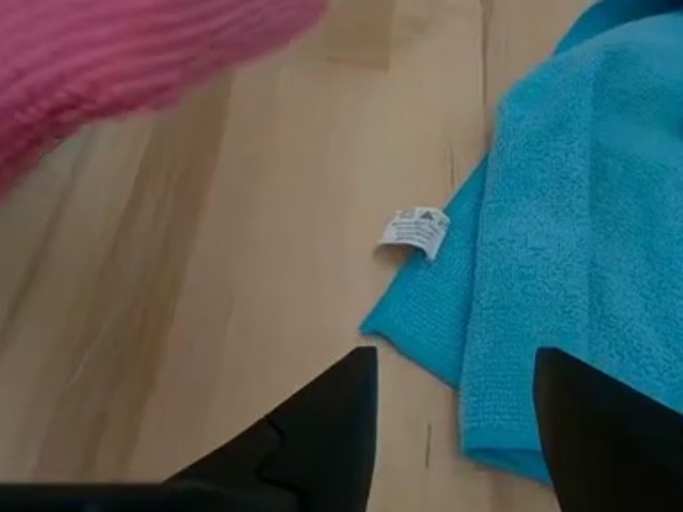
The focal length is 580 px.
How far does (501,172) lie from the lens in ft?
0.725

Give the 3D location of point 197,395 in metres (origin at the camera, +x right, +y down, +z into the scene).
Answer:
(-0.045, 0.044, 0.189)

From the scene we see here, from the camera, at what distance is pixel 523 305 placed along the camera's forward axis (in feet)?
0.623

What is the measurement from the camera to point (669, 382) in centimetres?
18.1

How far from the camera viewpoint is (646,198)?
0.216 m

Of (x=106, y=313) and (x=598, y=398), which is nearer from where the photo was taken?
(x=598, y=398)

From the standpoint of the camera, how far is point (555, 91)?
0.770 feet

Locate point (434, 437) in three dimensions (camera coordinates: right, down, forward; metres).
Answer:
(0.030, 0.059, 0.184)

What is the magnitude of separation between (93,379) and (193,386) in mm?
30

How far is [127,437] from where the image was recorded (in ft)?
0.596

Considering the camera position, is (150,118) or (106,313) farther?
(150,118)

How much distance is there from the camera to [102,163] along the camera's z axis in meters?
0.229

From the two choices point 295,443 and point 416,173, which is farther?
point 416,173

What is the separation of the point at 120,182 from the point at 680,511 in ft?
0.696

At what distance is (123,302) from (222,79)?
0.105m

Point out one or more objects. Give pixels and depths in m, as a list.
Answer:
- blue towel (660, 222): 0.211 m

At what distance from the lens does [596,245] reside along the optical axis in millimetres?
207

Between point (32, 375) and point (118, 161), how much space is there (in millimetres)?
84
